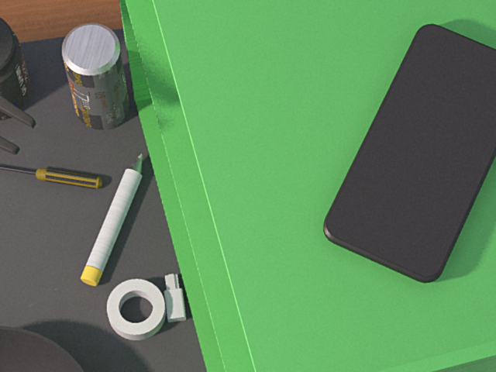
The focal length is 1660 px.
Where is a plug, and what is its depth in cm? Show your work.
Pixel: (173, 299)
Edges: (171, 274), (177, 321)
Size in the image = sqrt((177 - 171)**2 + (321 - 274)**2) = 47 px
Actual size ~ 4.5 cm
Distance = focal length * actual size / size in the image = 1660 * 4.5 / 47 = 158.9 cm
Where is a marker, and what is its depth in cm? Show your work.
Pixel: (112, 223)
Edges: (87, 284), (141, 154)
Size in the image = sqrt((141 - 87)**2 + (284 - 154)**2) = 141 px
Actual size ~ 14.0 cm
Distance = focal length * actual size / size in the image = 1660 * 14.0 / 141 = 164.8 cm
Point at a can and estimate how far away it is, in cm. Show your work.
Pixel: (96, 75)
Edges: (68, 82), (123, 70)
Size in the image = sqrt((123 - 68)**2 + (82 - 70)**2) = 56 px
Actual size ~ 5.2 cm
Distance = focal length * actual size / size in the image = 1660 * 5.2 / 56 = 154.1 cm
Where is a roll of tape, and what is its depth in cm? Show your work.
Pixel: (129, 292)
Edges: (136, 279), (136, 339)
Size in the image = 339 - 279 = 60 px
Actual size ~ 5.6 cm
Distance = focal length * actual size / size in the image = 1660 * 5.6 / 60 = 154.9 cm
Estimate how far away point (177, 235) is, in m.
1.572
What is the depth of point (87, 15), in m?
2.408
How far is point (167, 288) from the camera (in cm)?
155.1
